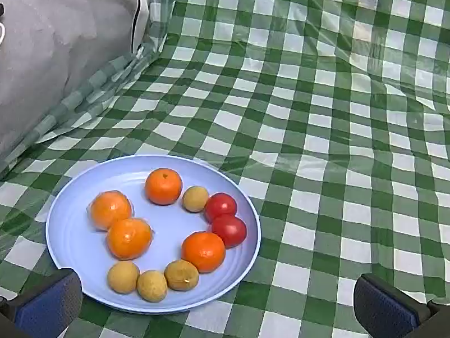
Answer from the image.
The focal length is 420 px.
Measured from the camera, the farther of the green checked cloth and the fruit plate is the green checked cloth.
The physical width of the orange fruit at (201, 249) comes out to 3.7 centimeters.
The distance separating the yellow fruit at (182, 274) and the orange fruit at (201, 249) is roughly 3.0 centimeters.
The real-world distance between the fruit plate at (76, 244) and the green checked cloth at (428, 73) is approximately 61.8 centimeters.
